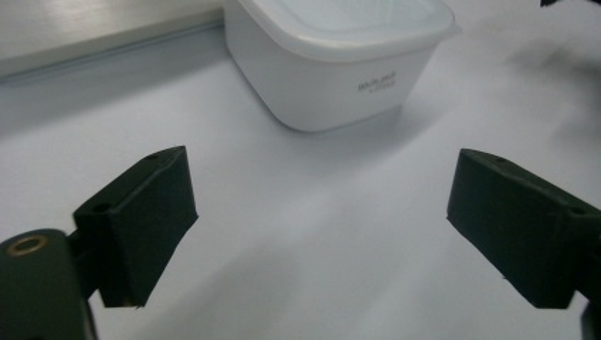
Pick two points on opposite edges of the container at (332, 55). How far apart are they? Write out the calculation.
Real span ≈ 11.7 cm
Edge pixels: (238, 65), (424, 65)
Span in the image = 424 - 238 = 186 px
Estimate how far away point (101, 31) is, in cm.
19.4
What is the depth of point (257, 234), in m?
0.141
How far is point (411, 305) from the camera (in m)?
0.131
